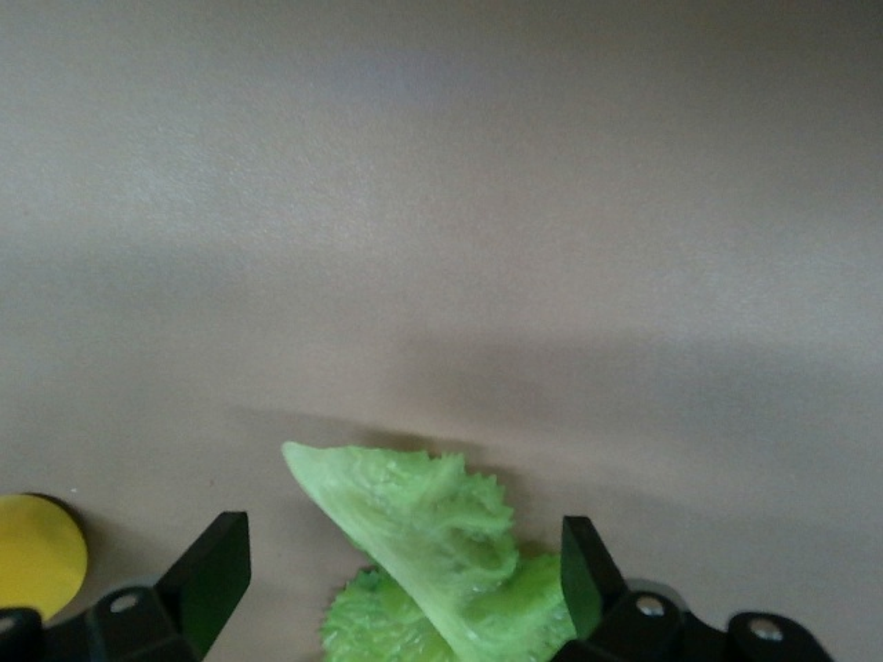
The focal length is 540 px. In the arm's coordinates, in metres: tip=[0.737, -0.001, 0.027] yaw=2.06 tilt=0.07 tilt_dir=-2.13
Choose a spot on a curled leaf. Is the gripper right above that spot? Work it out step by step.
Curled leaf: at (428, 552)
Spot straight below the gripper: (409, 527)
Offset right in the image ≈ 0.005 m
Offset up in the image ≈ -0.006 m
Image right, in the arm's axes = (cos(yaw), sin(yaw)) = (cos(2.06), sin(2.06)) = (-0.470, 0.883)
Image up, in the arm's axes = (-sin(yaw), cos(yaw)) = (-0.883, -0.470)
Move = offset right × image right + offset up × image up = 0.005 × (-0.470, 0.883) + (-0.006) × (-0.883, -0.470) = (0.003, 0.007) m
Target = tip + move = (0.737, -0.001) + (0.003, 0.007) = (0.740, 0.006) m
Length of the move = √(0.003² + 0.007²) = 0.008 m
Lined up (within 0.02 m)? 0.008 < 0.02, so yes
